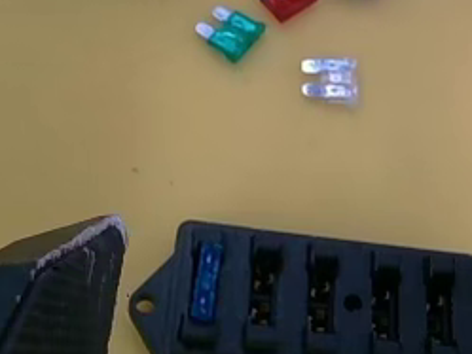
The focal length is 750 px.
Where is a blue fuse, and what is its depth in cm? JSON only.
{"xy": [203, 303], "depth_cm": 18.1}
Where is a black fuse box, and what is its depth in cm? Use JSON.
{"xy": [262, 322], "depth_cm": 18.5}
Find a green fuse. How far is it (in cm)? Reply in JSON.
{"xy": [241, 33], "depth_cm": 24.9}
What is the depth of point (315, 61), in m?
0.25
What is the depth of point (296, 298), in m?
0.19
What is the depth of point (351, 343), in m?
0.19
